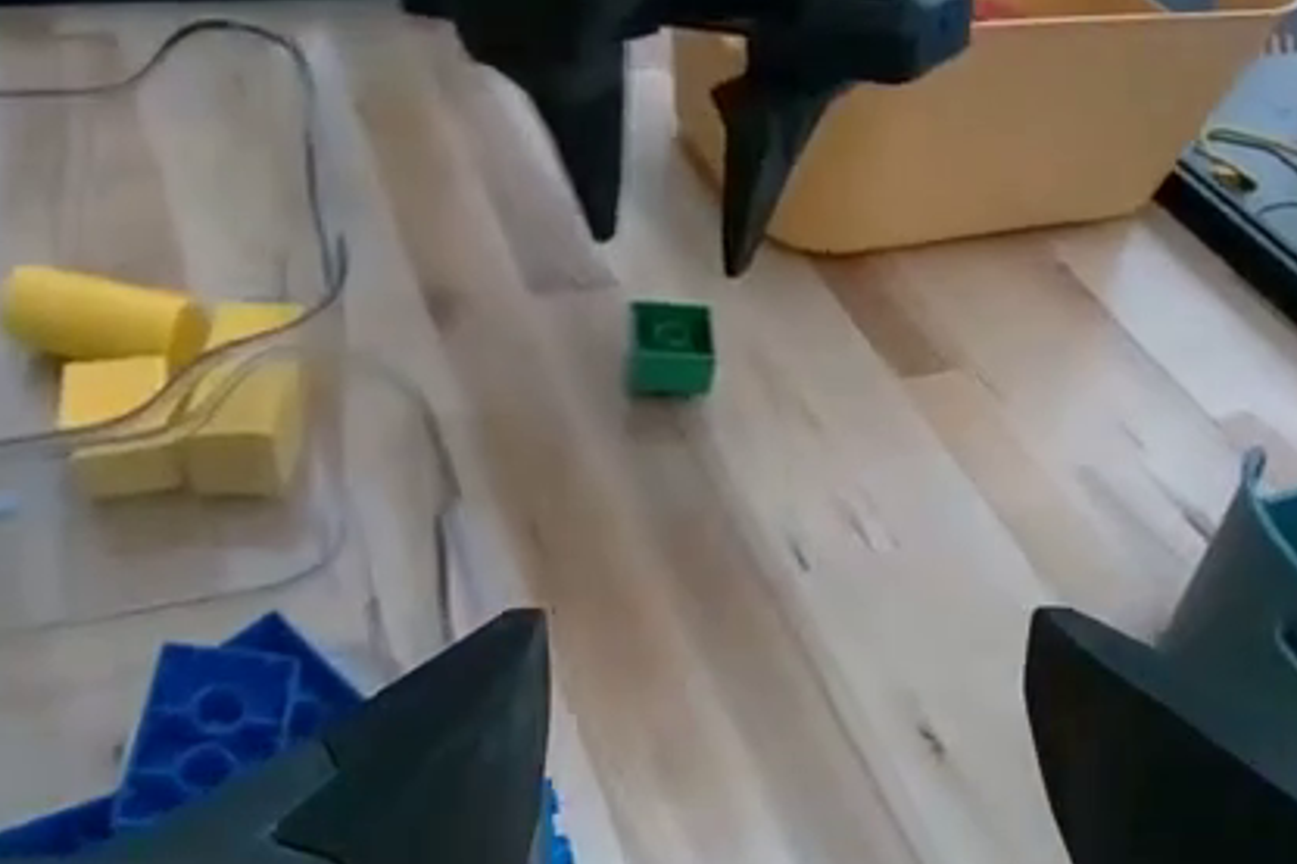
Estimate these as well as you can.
toward the green block at (671, 357), the camera-relative depth direction for the blue block at (222, 690): farther
Since the green block at (671, 357) won't move, the yellow block at (76, 316) must go to the right in the image to meet it.
To bring the blue block at (222, 690) to the horizontal middle of the image, push it to the right.
Along the image's vertical axis, the yellow block at (76, 316) is displaced from the blue block at (222, 690) in this direction: up.
Vertical direction in the photo, the blue block at (222, 690) to the green block at (671, 357): up.
